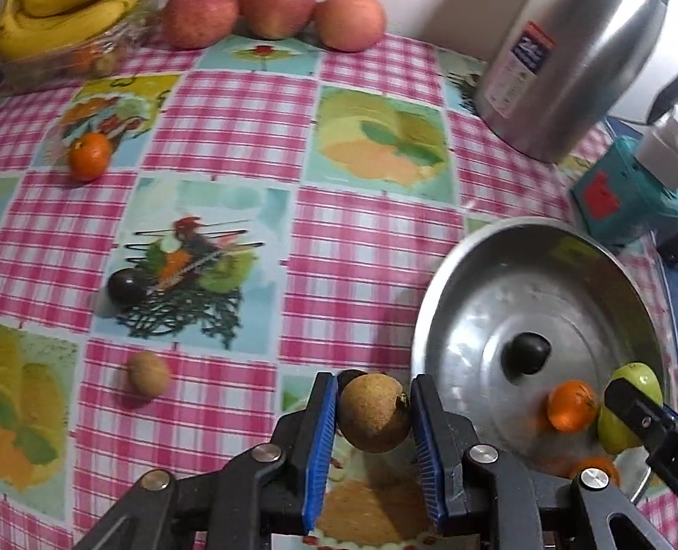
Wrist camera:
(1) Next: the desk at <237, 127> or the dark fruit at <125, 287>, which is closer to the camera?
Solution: the dark fruit
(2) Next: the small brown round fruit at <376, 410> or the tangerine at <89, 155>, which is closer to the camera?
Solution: the small brown round fruit
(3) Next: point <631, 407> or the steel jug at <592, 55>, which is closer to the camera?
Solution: point <631, 407>
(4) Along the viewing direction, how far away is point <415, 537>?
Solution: 172 mm from the camera.
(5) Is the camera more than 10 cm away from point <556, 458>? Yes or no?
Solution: Yes.
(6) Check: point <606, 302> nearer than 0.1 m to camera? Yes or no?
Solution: No.
